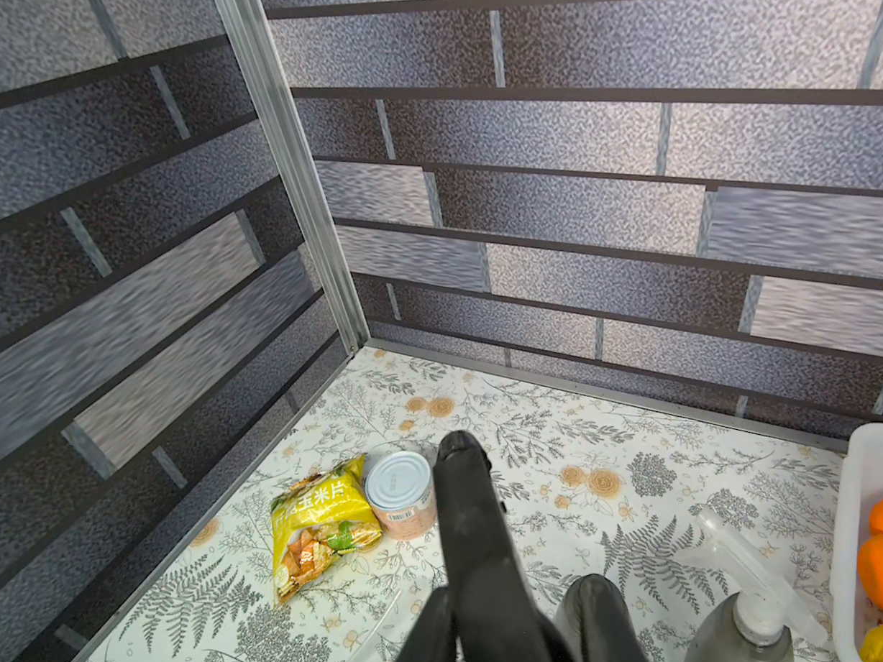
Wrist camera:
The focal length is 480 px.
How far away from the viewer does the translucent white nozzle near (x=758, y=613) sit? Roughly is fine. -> ~13 in
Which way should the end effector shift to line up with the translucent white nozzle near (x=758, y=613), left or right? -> right
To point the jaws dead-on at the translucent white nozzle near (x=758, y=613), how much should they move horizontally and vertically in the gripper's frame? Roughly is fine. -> right by 6 in, down by 8 in
